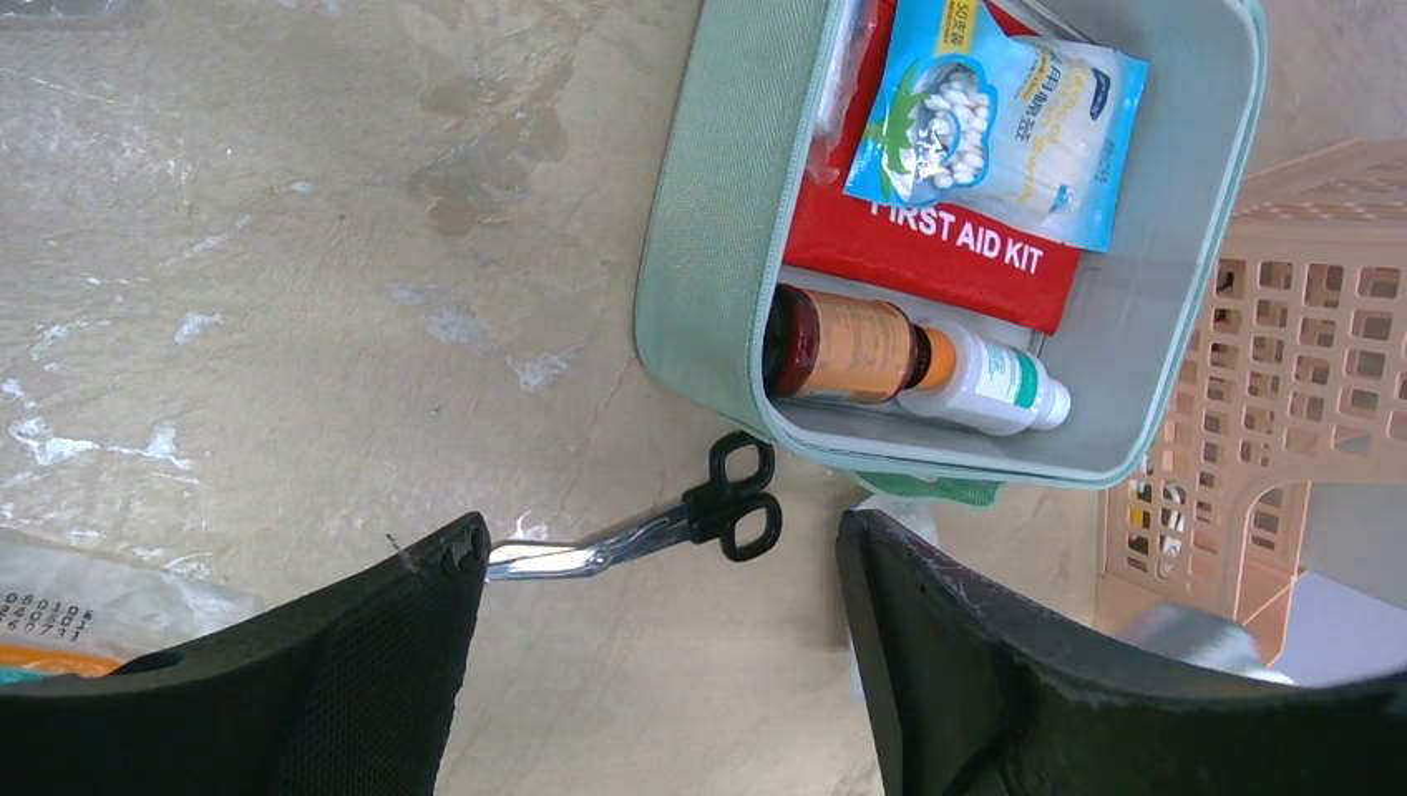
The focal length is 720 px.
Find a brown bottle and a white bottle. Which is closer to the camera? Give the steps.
Brown bottle: at (847, 352), depth ≈ 27.2 cm
White bottle: at (999, 397), depth ≈ 32.7 cm
Depths: 27.2 < 32.7
Answer: brown bottle
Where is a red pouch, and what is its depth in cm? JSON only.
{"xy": [944, 256], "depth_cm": 32.8}
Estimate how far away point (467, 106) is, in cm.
23.3
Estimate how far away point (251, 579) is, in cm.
23.3
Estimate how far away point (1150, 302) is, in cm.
35.3
